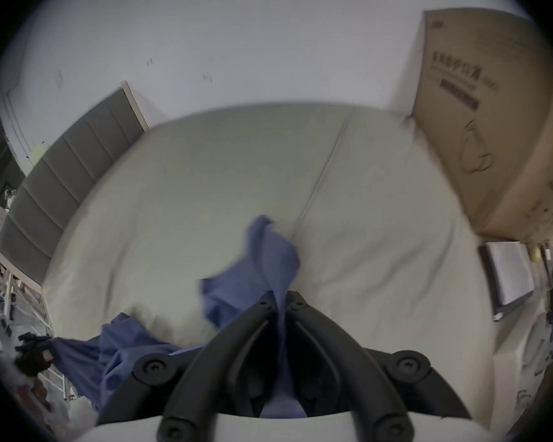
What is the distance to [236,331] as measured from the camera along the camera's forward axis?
6.8 cm

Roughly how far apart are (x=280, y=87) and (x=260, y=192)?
1.924 ft

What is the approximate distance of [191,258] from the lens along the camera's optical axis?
29.1 centimetres

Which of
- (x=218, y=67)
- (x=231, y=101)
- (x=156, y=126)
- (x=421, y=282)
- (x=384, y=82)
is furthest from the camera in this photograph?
(x=156, y=126)

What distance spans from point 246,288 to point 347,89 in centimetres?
78.4

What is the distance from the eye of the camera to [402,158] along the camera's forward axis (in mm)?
377

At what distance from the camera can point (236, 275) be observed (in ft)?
0.822

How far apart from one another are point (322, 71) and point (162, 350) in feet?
3.036

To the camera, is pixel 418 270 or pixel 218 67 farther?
pixel 218 67

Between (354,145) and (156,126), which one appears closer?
(354,145)

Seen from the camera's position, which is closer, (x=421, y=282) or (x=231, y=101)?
(x=421, y=282)

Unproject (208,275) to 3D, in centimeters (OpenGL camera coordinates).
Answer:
(-11.0, -8.8, -26.8)

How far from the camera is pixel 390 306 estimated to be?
0.202 metres

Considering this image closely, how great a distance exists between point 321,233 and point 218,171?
294mm

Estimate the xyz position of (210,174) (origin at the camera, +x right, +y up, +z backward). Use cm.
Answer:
(-16.4, 11.4, -41.9)

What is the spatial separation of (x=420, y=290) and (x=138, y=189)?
73.2 cm

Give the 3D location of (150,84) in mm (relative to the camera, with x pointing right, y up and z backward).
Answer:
(-720, 771, -654)

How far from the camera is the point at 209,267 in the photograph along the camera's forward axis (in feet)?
0.909

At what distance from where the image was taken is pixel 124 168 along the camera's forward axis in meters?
0.596

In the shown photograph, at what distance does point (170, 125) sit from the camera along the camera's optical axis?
2.569 ft

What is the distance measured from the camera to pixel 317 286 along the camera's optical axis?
0.782 ft

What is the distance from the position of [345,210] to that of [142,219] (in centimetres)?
46.2

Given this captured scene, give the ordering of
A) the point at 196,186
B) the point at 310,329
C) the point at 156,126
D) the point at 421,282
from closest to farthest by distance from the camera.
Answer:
the point at 310,329
the point at 421,282
the point at 196,186
the point at 156,126
